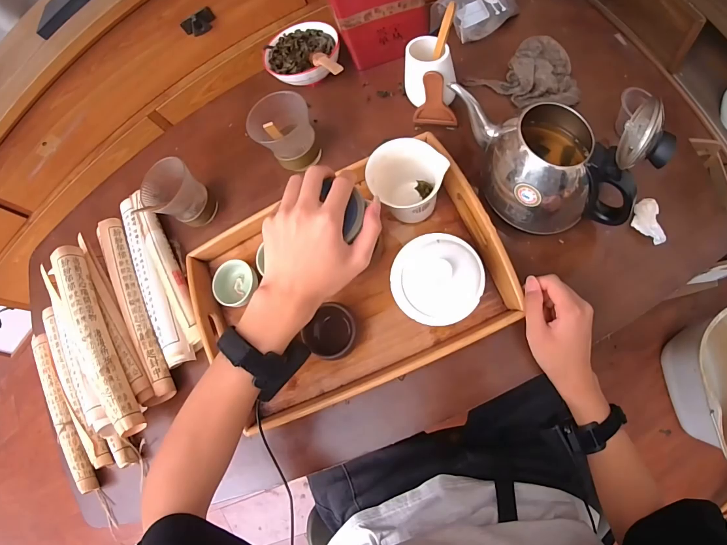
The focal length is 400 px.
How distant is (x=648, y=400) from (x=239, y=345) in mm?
1111

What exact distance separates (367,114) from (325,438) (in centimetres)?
43.9

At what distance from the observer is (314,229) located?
1.115 feet

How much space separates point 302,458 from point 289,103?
43.5 centimetres

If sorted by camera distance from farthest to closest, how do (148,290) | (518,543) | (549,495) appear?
(148,290) > (549,495) > (518,543)

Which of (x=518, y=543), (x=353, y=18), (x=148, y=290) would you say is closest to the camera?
(x=518, y=543)

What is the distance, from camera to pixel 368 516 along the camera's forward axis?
47.0 cm

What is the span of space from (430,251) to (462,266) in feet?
0.117

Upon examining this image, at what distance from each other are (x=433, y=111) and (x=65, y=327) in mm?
591

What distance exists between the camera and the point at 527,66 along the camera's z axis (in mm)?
464

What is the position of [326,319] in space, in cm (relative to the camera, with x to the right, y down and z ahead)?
(-4.2, 5.3, 45.2)

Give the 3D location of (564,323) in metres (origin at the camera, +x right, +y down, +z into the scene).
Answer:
(0.203, 0.048, 0.368)

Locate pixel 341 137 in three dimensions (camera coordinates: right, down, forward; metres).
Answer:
(-0.031, -0.192, 0.548)

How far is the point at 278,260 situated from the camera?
0.353 metres

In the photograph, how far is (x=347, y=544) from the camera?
0.466 metres

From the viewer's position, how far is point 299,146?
494mm

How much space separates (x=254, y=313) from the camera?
0.351m

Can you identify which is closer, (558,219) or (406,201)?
(558,219)

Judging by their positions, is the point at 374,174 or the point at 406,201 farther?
the point at 406,201

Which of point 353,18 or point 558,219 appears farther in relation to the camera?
point 353,18

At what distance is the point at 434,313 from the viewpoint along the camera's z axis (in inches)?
15.30

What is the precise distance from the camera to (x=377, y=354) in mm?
450

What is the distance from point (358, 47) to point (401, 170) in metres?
0.220
